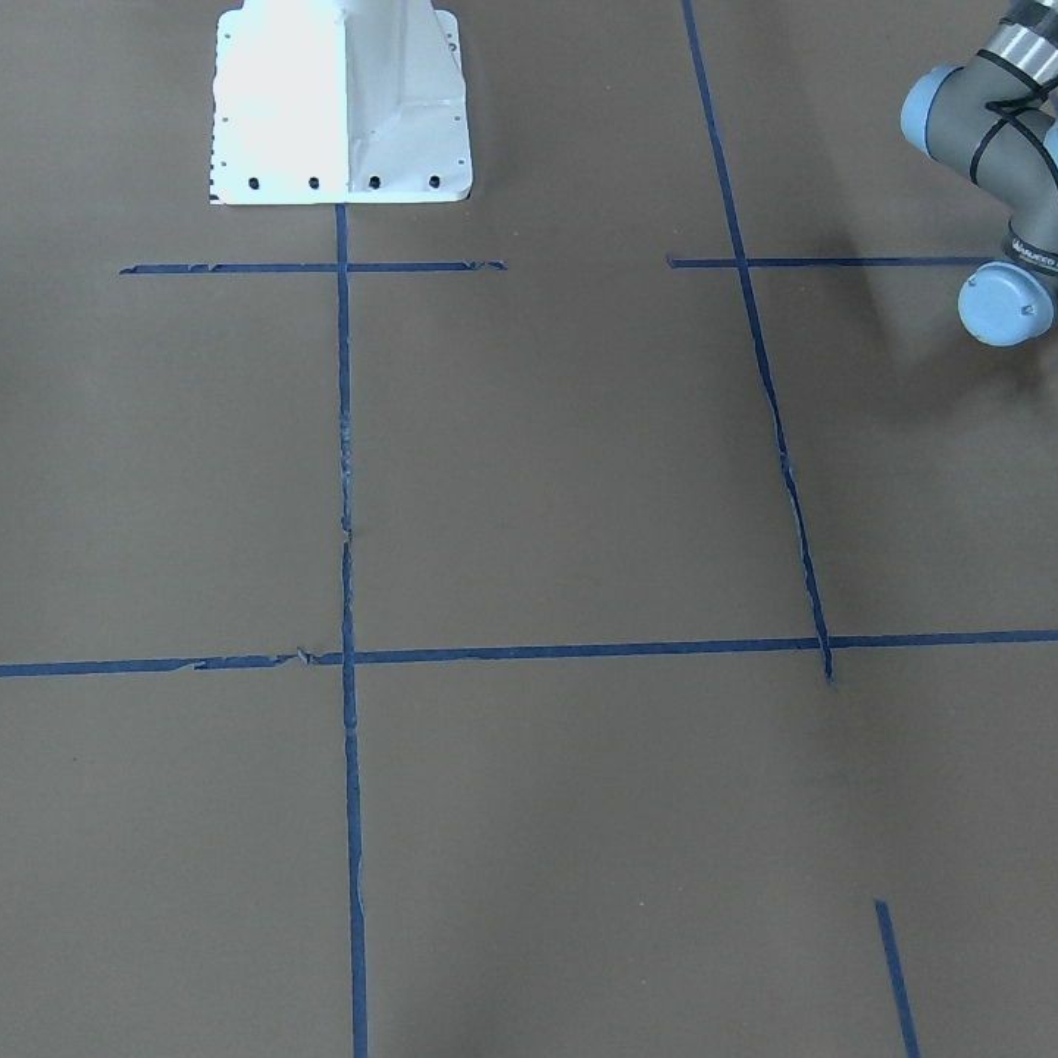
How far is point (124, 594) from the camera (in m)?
0.85
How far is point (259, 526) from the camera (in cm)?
88.1
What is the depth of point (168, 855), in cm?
76.7
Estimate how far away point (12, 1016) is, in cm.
71.9
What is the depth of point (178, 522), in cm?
87.8
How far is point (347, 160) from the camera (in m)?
1.01
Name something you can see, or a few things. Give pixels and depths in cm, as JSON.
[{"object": "white pedestal column with base", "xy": [315, 102], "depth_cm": 99.5}]
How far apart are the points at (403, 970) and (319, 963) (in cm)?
6.1
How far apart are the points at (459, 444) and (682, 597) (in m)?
0.24
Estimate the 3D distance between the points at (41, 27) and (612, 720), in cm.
95.4
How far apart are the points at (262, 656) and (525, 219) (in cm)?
51.9
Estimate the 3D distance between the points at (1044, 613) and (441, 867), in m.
0.57
